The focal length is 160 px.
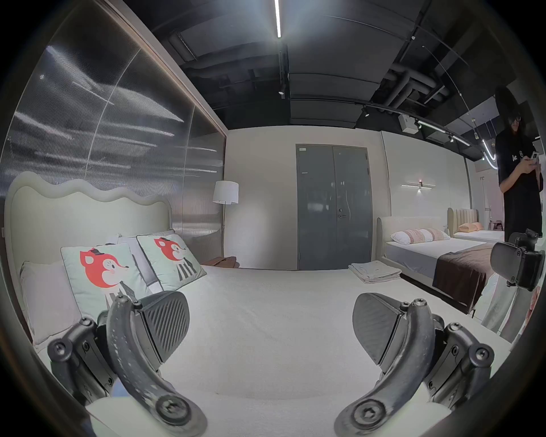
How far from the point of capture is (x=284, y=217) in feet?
9.347

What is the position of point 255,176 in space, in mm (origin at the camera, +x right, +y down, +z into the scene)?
(-331, -769, 2906)

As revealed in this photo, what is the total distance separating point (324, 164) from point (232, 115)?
221.6cm

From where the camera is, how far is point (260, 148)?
2910 millimetres

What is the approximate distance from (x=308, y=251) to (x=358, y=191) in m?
1.459

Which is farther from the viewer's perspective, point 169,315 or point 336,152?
point 336,152

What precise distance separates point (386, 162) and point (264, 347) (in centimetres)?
359.4

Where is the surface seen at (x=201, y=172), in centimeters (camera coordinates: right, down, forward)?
(-105.5, -66.5, 216.3)

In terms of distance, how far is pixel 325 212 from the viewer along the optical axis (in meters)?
2.788

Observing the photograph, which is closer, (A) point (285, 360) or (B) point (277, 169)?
(A) point (285, 360)

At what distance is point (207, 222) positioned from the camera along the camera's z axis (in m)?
2.343

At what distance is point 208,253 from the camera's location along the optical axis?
2296mm

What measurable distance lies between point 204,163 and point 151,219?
4.539ft

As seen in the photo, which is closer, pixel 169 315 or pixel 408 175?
pixel 169 315

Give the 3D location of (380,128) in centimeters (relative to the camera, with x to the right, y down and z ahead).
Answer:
(236.0, -197.8, 268.9)

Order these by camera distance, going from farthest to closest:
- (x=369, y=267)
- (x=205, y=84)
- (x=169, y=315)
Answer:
(x=205, y=84) → (x=369, y=267) → (x=169, y=315)

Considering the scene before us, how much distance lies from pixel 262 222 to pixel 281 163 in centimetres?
113.7

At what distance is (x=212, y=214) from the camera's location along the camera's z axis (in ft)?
8.220

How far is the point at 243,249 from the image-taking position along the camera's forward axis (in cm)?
289.7

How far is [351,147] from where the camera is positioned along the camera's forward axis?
2.743m

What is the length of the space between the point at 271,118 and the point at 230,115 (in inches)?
35.95

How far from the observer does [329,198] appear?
2782 mm

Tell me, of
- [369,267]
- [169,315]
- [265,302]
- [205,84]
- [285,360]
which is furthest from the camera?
[205,84]
